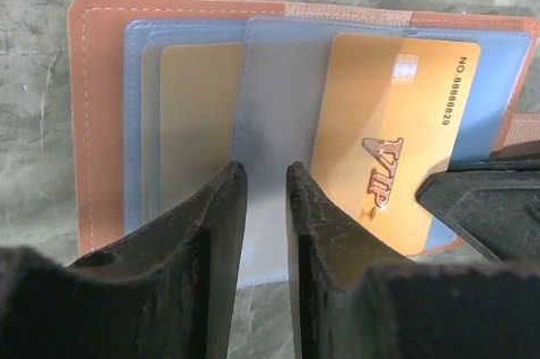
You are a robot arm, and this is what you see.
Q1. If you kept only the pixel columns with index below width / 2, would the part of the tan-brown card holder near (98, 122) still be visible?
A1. yes

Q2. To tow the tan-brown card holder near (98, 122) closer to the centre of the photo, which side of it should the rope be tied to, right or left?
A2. right

